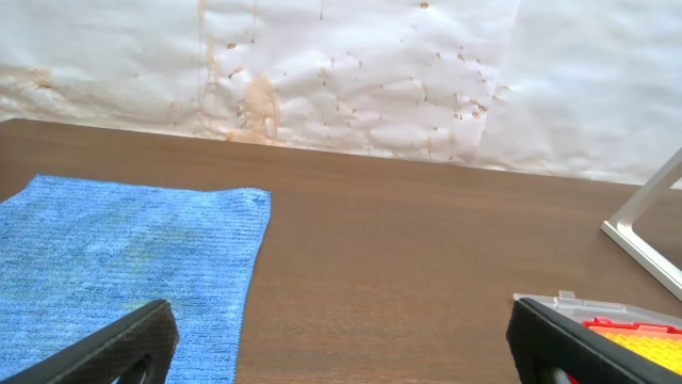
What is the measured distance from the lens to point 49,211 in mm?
387

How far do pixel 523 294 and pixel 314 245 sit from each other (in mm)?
228

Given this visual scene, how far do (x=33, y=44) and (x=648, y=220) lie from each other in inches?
40.09

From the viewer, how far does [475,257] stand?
1.329ft

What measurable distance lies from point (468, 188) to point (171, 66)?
0.526 metres

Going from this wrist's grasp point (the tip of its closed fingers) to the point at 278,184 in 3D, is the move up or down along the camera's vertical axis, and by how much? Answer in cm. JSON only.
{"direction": "up", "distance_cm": 4.9}

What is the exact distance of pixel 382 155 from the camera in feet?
2.075

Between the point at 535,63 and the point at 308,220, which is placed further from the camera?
the point at 535,63

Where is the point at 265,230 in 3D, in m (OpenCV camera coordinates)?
(-0.079, 0.044, 0.404)

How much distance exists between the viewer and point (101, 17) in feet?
1.759

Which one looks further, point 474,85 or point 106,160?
point 474,85

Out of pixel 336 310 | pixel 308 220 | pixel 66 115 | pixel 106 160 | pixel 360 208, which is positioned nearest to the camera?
pixel 336 310

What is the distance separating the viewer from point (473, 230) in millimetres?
453

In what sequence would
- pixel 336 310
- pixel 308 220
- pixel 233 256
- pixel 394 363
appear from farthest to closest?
pixel 308 220 → pixel 233 256 → pixel 336 310 → pixel 394 363

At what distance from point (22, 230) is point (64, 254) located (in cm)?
6.7

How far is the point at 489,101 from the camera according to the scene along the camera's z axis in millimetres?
585

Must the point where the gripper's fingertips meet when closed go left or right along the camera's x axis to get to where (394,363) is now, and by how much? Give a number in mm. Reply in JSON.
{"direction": "right", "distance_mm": 49}

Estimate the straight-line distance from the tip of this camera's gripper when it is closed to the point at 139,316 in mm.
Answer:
50

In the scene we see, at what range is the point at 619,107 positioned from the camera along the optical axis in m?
0.591

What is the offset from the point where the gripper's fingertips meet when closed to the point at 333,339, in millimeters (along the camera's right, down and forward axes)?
(-1, 86, 191)

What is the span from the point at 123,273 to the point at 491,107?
584 mm

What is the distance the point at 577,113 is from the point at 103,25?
79.8 centimetres

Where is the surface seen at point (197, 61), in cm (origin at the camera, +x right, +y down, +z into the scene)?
(-22.2, -21.6, 56.3)

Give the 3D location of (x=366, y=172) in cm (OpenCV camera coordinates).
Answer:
(5.3, -3.4, 56.7)

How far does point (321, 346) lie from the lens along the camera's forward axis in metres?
0.281

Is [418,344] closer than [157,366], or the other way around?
[157,366]

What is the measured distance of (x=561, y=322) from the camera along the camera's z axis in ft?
0.248
